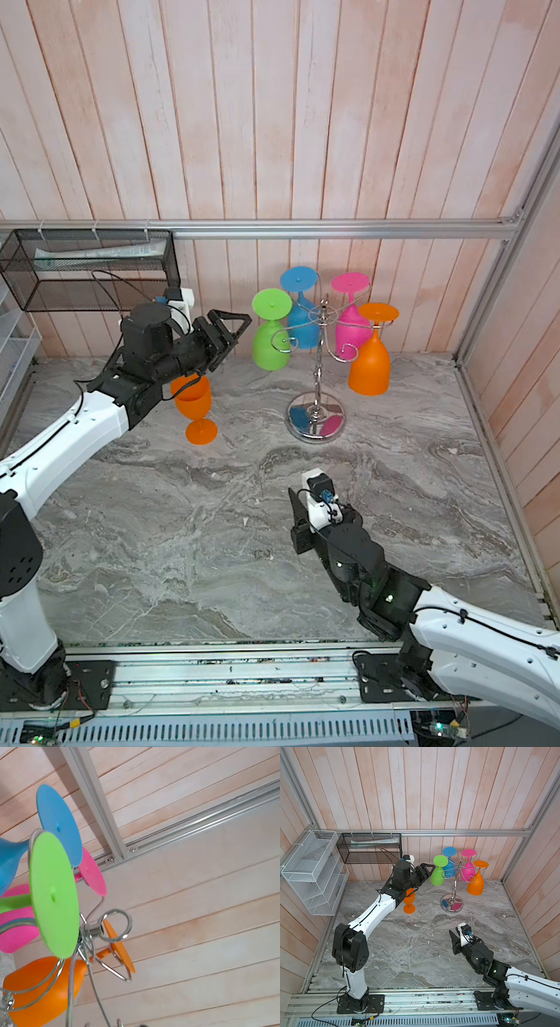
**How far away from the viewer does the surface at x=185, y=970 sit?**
about 68.6 centimeters

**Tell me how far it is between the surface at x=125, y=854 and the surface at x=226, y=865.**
about 23.5 centimeters

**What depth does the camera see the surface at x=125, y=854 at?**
about 69.3 centimeters

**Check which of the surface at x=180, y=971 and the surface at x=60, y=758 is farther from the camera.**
the surface at x=180, y=971

